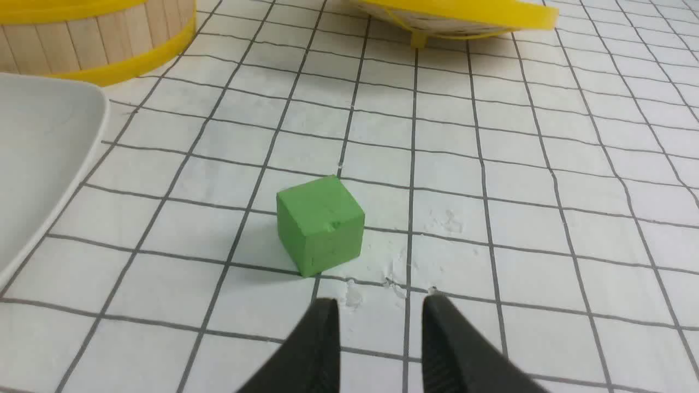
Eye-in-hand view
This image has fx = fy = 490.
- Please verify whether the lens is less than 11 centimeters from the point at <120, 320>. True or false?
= false
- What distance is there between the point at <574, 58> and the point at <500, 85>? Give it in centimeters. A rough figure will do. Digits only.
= 11
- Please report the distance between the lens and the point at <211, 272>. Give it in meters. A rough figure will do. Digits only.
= 0.26
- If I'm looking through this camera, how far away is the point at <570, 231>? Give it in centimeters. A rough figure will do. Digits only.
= 31
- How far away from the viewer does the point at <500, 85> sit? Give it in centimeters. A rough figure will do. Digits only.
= 42
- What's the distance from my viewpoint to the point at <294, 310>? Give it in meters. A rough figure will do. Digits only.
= 0.25
